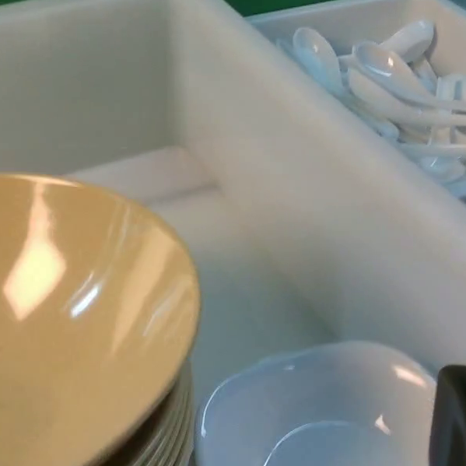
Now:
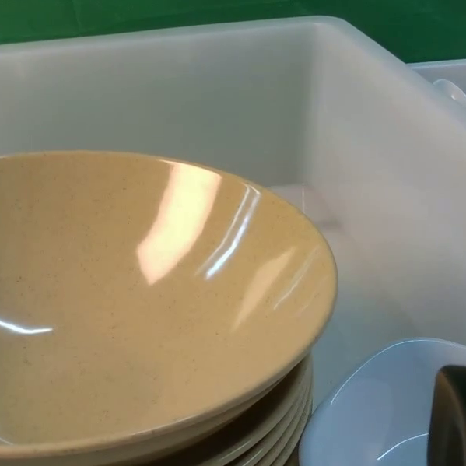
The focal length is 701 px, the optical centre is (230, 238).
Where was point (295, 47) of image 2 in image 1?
[153, 12]
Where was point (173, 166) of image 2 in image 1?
[36, 181]
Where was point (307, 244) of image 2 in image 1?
[173, 259]
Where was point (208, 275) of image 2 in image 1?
[84, 290]
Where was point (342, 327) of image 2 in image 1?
[227, 297]
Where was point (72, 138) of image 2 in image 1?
out of view
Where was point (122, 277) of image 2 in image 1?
out of view
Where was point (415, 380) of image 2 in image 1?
[286, 368]
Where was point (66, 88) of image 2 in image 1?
out of view
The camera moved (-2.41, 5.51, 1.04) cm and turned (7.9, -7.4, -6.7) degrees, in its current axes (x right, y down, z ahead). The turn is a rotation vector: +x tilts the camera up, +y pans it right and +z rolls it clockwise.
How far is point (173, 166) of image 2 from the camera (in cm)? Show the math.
In image 1: (36, 181)
Lens distortion: small
Without the rotation = (36, 181) rotated by (-7.9, 7.4, 6.7) degrees = (133, 262)
Disparity in y = 262 - 166 = 96 px
Pixels from centre = 262 - 238 = 24 px
Depth = (focal length × move down - pixels from centre × move ahead) / disparity = (701 × 5.51 - 24 × 1.04) / 96 = (3862.51 - 24.96) / 96 = 3837.55 / 96 = 40.0 cm
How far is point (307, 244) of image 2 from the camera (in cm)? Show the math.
In image 1: (173, 259)
Lens distortion: small
Without the rotation = (173, 259) rotated by (-7.9, 7.4, 6.7) degrees = (256, 355)
Disparity in y = 355 - 244 = 111 px
Pixels from centre = 355 - 238 = 117 px
Depth = (focal length × move down - pixels from centre × move ahead) / disparity = (701 × 5.51 - 117 × 1.04) / 111 = (3862.51 - 121.68) / 111 = 3740.83 / 111 = 33.7 cm
